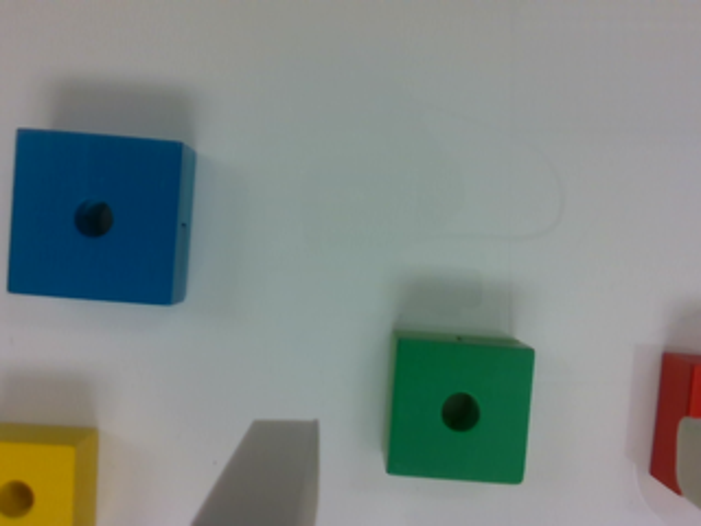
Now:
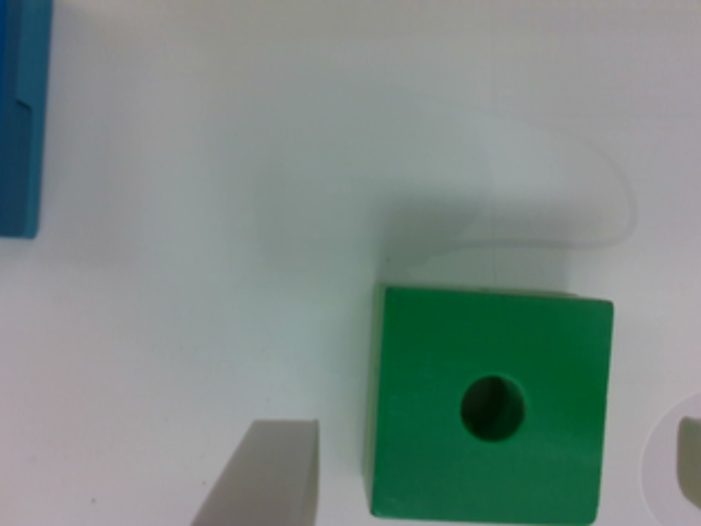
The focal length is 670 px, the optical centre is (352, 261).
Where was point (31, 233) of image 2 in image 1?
[182, 300]
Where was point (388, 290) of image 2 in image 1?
[399, 339]
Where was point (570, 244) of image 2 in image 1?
[516, 307]
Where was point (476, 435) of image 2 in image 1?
[450, 427]
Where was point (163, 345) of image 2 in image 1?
[259, 367]
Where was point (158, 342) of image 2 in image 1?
[256, 366]
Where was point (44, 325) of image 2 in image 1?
[187, 354]
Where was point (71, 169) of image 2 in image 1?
[205, 258]
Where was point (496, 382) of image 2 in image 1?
[465, 395]
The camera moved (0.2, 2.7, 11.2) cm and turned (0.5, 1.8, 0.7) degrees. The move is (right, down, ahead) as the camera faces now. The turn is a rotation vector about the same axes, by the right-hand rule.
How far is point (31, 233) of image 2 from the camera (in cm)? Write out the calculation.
Same point in image 1: (182, 300)
Lens distortion: small
Without the rotation = (182, 300) rotated by (-0.5, -1.8, -0.7) degrees = (160, 308)
Disparity in x = 160 - 31 = 129 px
Pixels from centre = 160 - 352 = -192 px
Depth = (focal length * move right - pixels from centre * move ahead) / disparity = (670 * 0.2 - (-192) * 11.2) / 129 = (134 - (-2150.4)) / 129 = 2284.4 / 129 = 17.7 cm
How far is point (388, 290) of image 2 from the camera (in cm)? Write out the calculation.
Same point in image 1: (399, 339)
Lens distortion: small
Without the rotation = (399, 339) rotated by (-0.5, -1.8, -0.7) degrees = (379, 344)
Disparity in y = 344 - 290 = 54 px
Pixels from centre = 344 - 261 = 83 px
Depth = (focal length * move down - pixels from centre * move ahead) / disparity = (670 * 2.7 - 83 * 11.2) / 54 = (1809 - 929.6) / 54 = 879.4 / 54 = 16.3 cm
